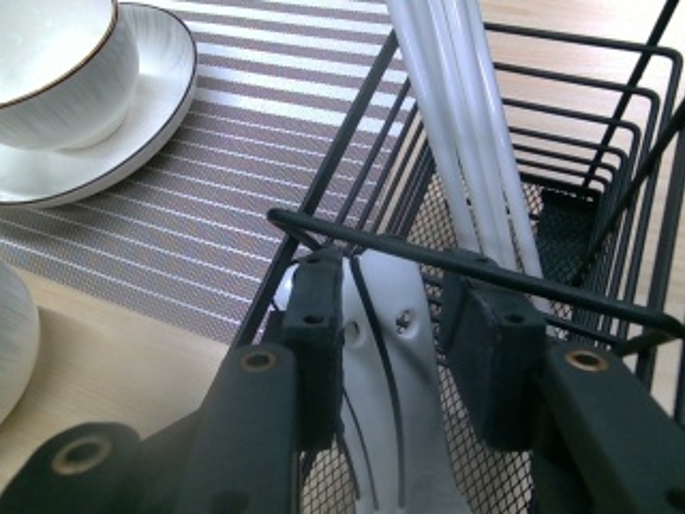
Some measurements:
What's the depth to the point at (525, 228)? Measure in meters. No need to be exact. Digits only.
0.15
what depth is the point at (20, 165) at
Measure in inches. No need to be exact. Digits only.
12
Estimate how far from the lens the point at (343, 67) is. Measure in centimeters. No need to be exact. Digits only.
32
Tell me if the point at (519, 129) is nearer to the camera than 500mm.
yes
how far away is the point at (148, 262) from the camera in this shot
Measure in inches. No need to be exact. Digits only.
11
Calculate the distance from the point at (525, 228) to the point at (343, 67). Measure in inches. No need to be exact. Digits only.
9
